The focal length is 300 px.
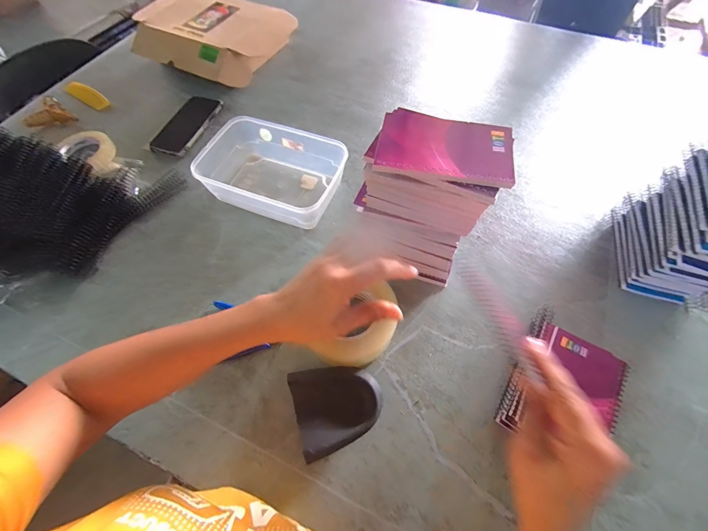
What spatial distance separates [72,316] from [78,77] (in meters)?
0.729

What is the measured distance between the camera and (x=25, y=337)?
456 millimetres

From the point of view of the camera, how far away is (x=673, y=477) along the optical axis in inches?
13.90

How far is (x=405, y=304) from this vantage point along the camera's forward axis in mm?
452

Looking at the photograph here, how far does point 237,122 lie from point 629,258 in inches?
27.28

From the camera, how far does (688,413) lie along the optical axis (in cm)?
38.5

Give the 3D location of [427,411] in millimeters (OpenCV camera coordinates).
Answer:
(93, 186, 389)

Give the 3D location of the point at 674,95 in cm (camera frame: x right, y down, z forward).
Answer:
(110.7, -58.7, 105.2)

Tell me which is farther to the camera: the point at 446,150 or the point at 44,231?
the point at 44,231

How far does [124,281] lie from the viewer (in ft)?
1.609

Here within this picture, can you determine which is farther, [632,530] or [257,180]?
[257,180]

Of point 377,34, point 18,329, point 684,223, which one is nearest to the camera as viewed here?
point 684,223

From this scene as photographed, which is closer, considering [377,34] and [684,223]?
[684,223]

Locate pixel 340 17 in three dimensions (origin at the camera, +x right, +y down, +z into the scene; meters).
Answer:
(-0.041, -0.746, 0.917)

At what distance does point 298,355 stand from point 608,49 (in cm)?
155.7

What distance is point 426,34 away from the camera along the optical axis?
2.994ft

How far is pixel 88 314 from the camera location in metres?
0.470

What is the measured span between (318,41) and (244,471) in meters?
0.972

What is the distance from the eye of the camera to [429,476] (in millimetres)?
356

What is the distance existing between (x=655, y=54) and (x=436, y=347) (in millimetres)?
1579

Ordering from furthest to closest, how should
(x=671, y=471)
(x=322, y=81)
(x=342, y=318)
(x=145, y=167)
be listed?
(x=322, y=81) → (x=145, y=167) → (x=671, y=471) → (x=342, y=318)

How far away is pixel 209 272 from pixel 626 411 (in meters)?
0.616

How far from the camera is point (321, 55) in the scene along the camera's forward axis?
793 millimetres
